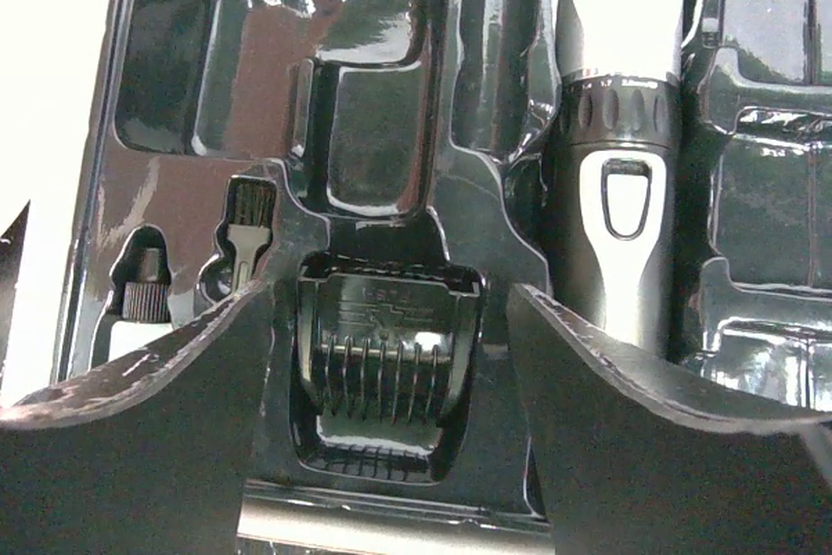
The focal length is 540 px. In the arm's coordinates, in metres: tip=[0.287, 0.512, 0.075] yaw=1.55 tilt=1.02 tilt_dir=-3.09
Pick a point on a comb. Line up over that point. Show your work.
Comb: at (386, 368)
Where the gripper would land: (393, 299)
Gap right in the image: about -0.003 m
Gap up in the image: about -0.019 m
Image right, in the arm's axes = (cos(yaw), sin(yaw)) = (cos(1.55), sin(1.55)) = (0.021, 1.000)
Image up, in the arm's axes = (-sin(yaw), cos(yaw)) = (-1.000, 0.021)
Move = gap right * image right + gap up * image up = -0.003 * (0.021, 1.000) + (-0.019) * (-1.000, 0.021) = (0.019, -0.003) m
Goal = tip + move = (0.287, 0.512) + (0.019, -0.003) = (0.306, 0.509) m
Length of the move = sqrt(0.019^2 + (-0.003)^2) = 0.019 m
Lined up before moving (within 0.02 m)? 0.019 < 0.02, so yes
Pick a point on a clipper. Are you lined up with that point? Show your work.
Clipper: at (615, 155)
Where the gripper would land: (393, 299)
Gap right in the image: about 0.064 m
Gap up in the image: about 0.040 m
Image right, in the arm's axes = (cos(yaw), sin(yaw)) = (cos(1.55), sin(1.55)) = (0.021, 1.000)
Image up, in the arm's axes = (-sin(yaw), cos(yaw)) = (-1.000, 0.021)
Move = gap right * image right + gap up * image up = 0.064 * (0.021, 1.000) + 0.040 * (-1.000, 0.021) = (-0.039, 0.065) m
Goal = tip + move = (0.287, 0.512) + (-0.039, 0.065) = (0.248, 0.577) m
Length of the move = sqrt((-0.039)^2 + 0.065^2) = 0.076 m
Lined up (within 0.02 m)? 0.076 >= 0.02, so no
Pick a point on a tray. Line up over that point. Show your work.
Tray: at (223, 43)
Where the gripper would land: (393, 299)
Gap right in the image: about -0.071 m
Gap up in the image: about 0.102 m
Image right, in the arm's axes = (cos(yaw), sin(yaw)) = (cos(1.55), sin(1.55)) = (0.021, 1.000)
Image up, in the arm's axes = (-sin(yaw), cos(yaw)) = (-1.000, 0.021)
Move = gap right * image right + gap up * image up = -0.071 * (0.021, 1.000) + 0.102 * (-1.000, 0.021) = (-0.103, -0.069) m
Goal = tip + move = (0.287, 0.512) + (-0.103, -0.069) = (0.184, 0.443) m
Length of the move = sqrt((-0.103)^2 + (-0.069)^2) = 0.124 m
Lined up before moving (within 0.02 m)? 0.124 >= 0.02, so no
